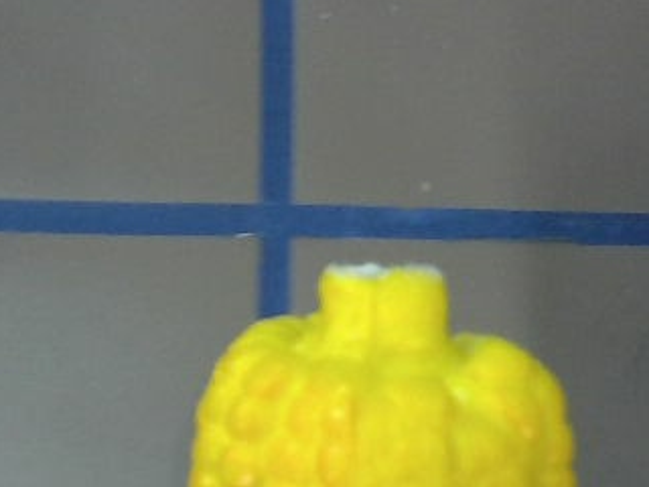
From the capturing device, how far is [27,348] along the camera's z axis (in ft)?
0.909

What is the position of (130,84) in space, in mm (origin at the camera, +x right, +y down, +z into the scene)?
(-57, -47, 277)

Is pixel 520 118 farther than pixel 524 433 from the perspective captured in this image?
Yes

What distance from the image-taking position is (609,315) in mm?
281

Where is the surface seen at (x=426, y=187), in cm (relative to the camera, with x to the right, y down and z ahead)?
(3.0, -1.6, 27.9)

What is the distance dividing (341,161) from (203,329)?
64 mm

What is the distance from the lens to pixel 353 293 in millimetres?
123

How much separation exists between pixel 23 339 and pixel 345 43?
0.130 metres

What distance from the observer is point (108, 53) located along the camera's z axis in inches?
10.87

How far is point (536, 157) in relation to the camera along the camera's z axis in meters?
0.280

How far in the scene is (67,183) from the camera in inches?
10.89

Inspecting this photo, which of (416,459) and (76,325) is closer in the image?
(416,459)

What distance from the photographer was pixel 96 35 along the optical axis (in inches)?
10.86

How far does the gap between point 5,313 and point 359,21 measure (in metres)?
0.136

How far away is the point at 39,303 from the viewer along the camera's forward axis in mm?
277

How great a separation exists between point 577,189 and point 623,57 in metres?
0.040

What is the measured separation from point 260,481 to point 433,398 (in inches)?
0.91

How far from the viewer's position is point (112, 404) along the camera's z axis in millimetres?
278

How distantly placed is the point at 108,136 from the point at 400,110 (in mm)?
86

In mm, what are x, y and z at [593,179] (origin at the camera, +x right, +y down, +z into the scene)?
(79, -19, 281)

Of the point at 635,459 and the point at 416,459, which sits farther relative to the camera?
the point at 635,459
